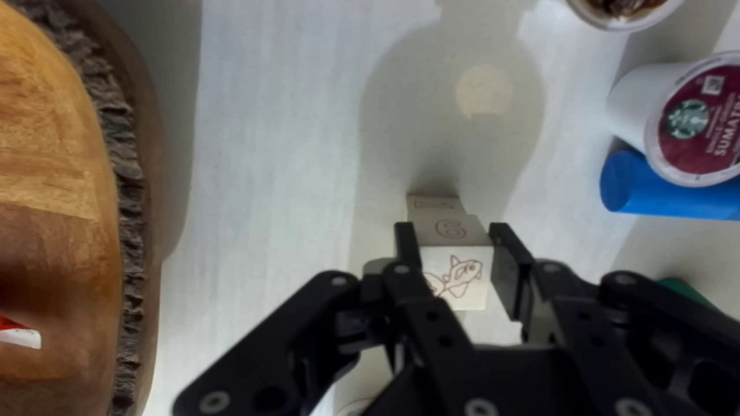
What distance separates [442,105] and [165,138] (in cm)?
13.5

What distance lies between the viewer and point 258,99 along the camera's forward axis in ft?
0.656

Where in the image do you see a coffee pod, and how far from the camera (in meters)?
(696,125), 0.156 meters

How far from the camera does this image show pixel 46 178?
201mm

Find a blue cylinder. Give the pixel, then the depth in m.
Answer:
[664,193], 0.182 m

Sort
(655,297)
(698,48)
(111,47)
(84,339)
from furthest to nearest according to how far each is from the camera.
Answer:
(84,339), (698,48), (111,47), (655,297)

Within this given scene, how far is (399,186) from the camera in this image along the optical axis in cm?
21.6

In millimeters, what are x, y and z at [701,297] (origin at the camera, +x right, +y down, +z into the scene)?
(170, 45, 220)

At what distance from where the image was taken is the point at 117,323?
0.639ft

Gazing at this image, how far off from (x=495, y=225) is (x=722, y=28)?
137mm

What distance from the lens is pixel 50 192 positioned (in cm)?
20.4

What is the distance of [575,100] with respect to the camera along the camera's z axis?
0.198m

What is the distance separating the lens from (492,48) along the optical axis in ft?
0.622

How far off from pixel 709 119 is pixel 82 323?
0.303 metres

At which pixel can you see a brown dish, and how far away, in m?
[63,255], 0.217 m

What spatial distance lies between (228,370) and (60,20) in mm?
124

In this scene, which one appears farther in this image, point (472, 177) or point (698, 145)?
point (472, 177)

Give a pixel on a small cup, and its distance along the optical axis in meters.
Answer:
(621, 24), 0.147 meters

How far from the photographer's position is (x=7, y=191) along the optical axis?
8.03 inches

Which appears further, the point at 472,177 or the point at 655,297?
the point at 472,177

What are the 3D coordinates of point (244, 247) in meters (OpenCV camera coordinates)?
(-0.070, 0.020, 0.231)
